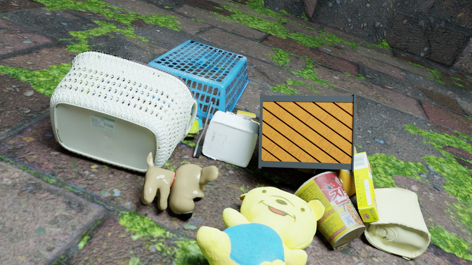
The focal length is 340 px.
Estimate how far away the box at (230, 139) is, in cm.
74.2
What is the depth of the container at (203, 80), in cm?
97.5
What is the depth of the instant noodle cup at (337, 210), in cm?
61.9
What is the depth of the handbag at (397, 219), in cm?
65.9
